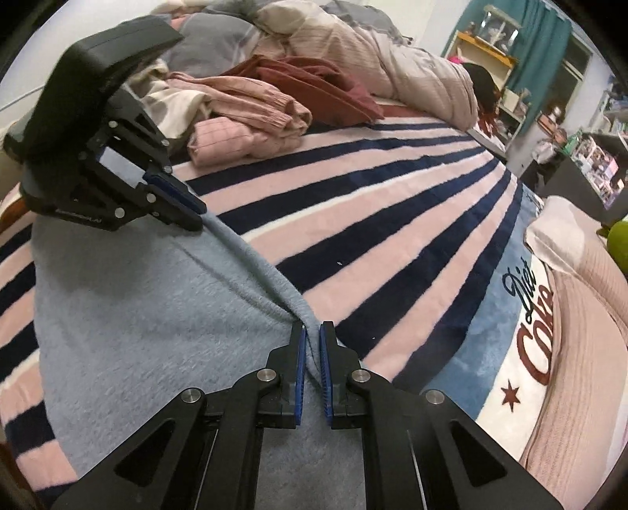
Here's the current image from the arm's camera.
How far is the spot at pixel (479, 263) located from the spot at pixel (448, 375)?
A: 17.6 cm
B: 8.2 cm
A
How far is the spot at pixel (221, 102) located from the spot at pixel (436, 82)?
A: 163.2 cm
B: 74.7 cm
B
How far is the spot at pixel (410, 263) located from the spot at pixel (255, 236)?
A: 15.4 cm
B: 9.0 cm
A
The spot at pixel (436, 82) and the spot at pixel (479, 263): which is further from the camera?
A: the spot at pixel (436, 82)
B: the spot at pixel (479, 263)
A
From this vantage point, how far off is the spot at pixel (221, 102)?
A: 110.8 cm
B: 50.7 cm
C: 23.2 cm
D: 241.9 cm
C
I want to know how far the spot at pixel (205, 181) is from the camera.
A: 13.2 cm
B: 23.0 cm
B
